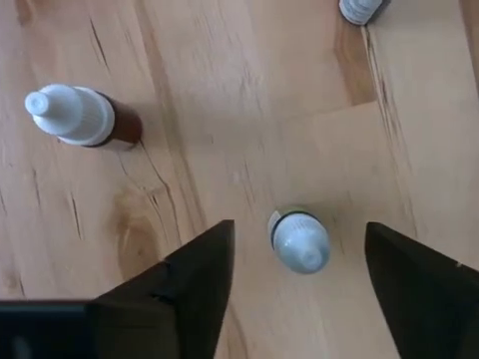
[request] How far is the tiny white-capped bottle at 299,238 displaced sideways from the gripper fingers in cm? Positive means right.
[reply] -0.3
